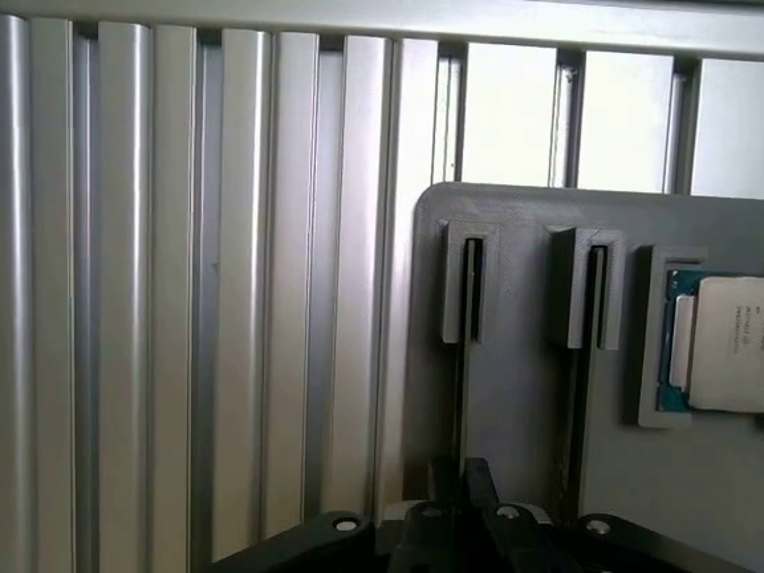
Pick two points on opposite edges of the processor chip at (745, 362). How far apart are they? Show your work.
True span ~ 4.2 cm
Edge pixels: (743, 411), (749, 276)
Apparent span = sqrt((749 - 743)**2 + (411 - 276)**2) = 135 px
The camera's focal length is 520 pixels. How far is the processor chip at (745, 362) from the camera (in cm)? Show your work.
Depth = focal length * true span / apparent span = 520 * 4.2 / 135 = 16.2 cm
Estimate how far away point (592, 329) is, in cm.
14.5
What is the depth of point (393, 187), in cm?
17.5
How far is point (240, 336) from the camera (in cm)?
17.8
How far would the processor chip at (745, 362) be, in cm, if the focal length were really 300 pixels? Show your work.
Depth = focal length * true span / apparent span = 300 * 4.2 / 135 = 9.3 cm
